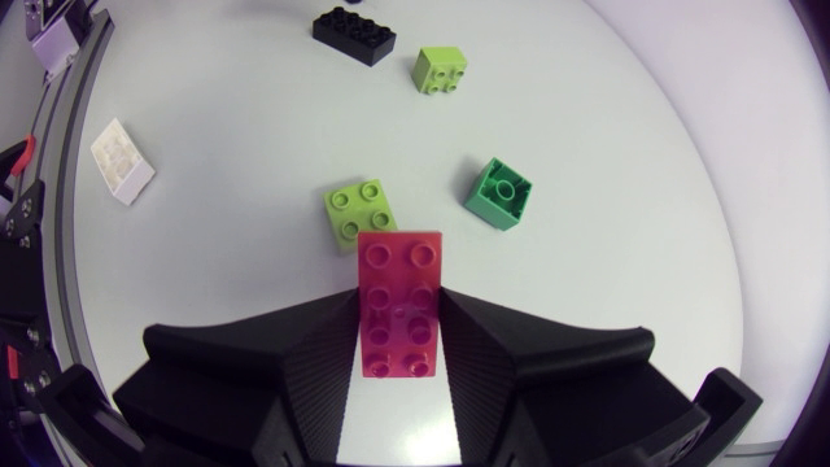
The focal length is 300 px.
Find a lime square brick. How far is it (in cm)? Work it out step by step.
Location: (358, 209)
Opposite edges: (331, 225), (387, 204)
Apparent span = √((387 − 331)² + (225 − 204)²) = 60 px
True span ≈ 3.1 cm
Distance from the camera = focal length × true span ÷ apparent span = 300 × 3.1 ÷ 60 = 15.5 cm
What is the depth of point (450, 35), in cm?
24.5
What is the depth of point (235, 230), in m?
0.15
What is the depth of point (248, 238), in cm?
15.0
